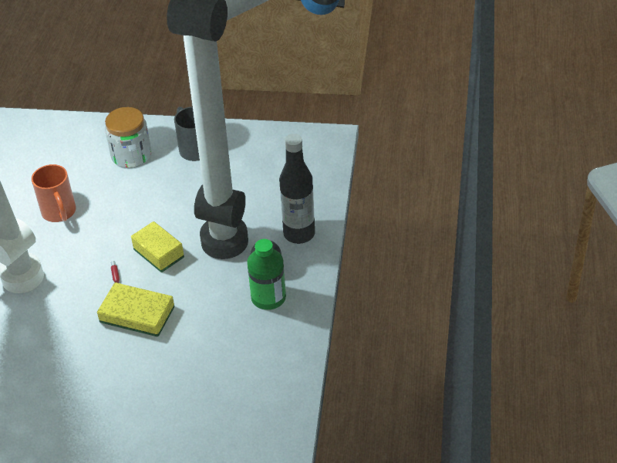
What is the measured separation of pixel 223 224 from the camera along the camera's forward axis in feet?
6.71

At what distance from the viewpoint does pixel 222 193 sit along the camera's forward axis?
200.7 cm

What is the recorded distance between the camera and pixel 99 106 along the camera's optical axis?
379.0cm

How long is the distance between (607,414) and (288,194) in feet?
4.13

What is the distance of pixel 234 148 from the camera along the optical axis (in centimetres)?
231.6

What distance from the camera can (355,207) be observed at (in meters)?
3.41

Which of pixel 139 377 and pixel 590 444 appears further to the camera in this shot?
pixel 590 444

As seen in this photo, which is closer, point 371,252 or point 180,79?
point 371,252

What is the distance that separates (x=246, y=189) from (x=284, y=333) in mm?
373

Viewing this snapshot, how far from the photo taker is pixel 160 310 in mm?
1985

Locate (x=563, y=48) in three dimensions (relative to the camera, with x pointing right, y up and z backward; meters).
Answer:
(0.876, 0.629, -3.919)

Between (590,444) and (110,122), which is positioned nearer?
(110,122)

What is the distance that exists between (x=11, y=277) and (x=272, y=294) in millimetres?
473

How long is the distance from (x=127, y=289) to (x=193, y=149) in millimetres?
377

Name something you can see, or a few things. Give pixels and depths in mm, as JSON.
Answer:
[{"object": "jar", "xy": [127, 137], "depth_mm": 2229}]

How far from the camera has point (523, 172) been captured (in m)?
3.49

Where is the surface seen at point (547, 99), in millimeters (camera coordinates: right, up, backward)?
(781, 433, -3732)

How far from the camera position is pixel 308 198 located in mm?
2054
